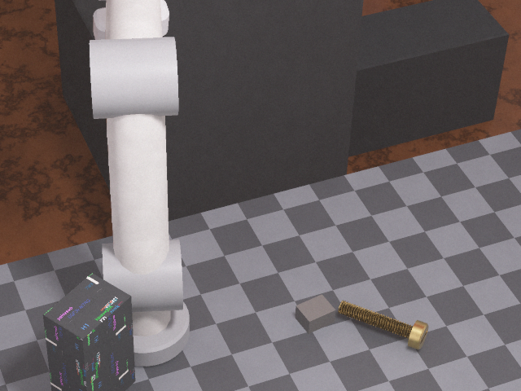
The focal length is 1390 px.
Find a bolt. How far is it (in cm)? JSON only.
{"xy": [387, 323], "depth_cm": 188.5}
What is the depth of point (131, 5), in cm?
173.5
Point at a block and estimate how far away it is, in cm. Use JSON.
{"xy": [315, 314], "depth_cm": 189.2}
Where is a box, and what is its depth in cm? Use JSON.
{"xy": [90, 339], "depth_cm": 167.9}
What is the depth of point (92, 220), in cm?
317.1
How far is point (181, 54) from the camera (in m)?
2.59
